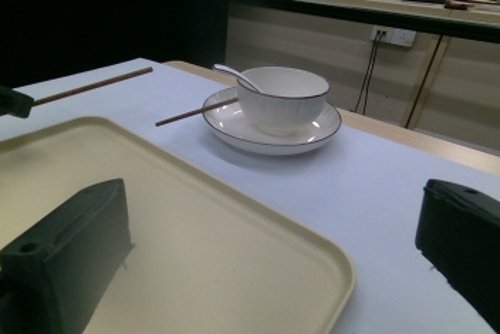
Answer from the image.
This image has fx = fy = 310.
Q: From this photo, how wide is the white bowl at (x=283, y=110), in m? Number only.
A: 0.101
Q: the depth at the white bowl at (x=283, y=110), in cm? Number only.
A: 34.6
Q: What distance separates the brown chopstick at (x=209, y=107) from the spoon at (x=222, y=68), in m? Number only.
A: 0.054
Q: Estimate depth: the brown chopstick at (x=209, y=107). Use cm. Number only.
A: 41.0
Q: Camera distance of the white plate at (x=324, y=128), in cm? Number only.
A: 39.5
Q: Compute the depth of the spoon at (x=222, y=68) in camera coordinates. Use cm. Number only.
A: 38.1
